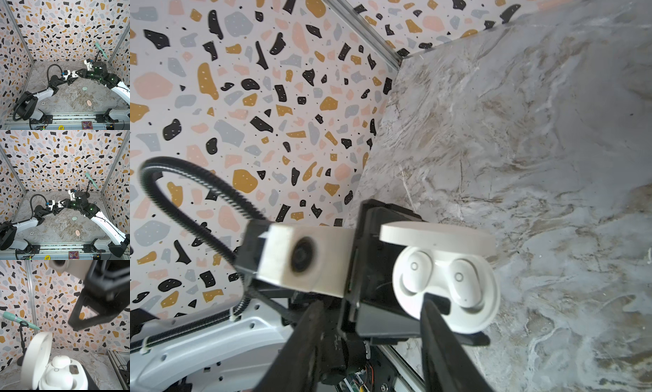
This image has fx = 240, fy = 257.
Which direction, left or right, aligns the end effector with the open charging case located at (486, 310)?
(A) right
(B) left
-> A
